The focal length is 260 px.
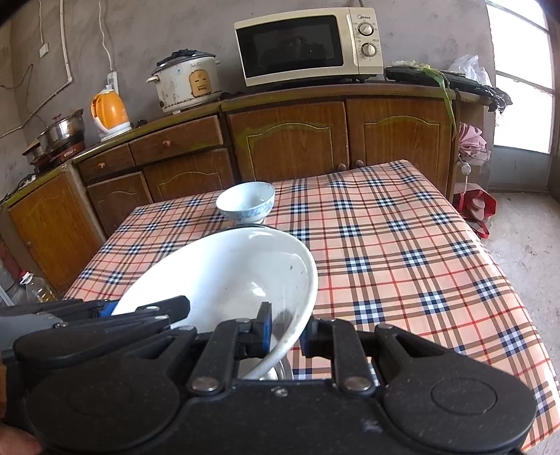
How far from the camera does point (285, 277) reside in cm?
16.0

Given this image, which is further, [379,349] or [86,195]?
[86,195]

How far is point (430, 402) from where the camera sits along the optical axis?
44 mm

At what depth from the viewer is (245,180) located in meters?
0.882

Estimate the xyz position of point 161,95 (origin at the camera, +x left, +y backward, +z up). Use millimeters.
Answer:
(488, -861, 608)

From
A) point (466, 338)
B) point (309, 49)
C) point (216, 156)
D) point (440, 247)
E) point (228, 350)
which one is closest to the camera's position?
point (228, 350)

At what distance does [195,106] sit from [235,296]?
0.957 meters

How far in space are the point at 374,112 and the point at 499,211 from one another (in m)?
1.117

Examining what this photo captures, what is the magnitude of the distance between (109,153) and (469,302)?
1.193m

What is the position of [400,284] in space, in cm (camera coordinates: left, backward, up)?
(-18.3, -36.9, -6.1)

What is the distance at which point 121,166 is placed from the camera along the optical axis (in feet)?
2.857

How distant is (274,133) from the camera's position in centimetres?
77.4

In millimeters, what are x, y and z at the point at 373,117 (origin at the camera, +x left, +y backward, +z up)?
(-284, -700, 392)

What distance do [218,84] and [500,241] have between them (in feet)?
4.920

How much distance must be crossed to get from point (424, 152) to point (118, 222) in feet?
4.219

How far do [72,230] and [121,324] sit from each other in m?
1.276

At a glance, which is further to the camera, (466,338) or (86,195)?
(86,195)

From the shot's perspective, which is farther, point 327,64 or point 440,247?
point 327,64

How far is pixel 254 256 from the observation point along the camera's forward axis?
0.602 ft

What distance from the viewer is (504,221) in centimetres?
105.9

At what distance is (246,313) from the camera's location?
17.6 cm

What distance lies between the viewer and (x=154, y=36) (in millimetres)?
921

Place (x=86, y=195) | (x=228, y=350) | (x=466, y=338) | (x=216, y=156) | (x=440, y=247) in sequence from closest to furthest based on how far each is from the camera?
1. (x=228, y=350)
2. (x=466, y=338)
3. (x=440, y=247)
4. (x=216, y=156)
5. (x=86, y=195)
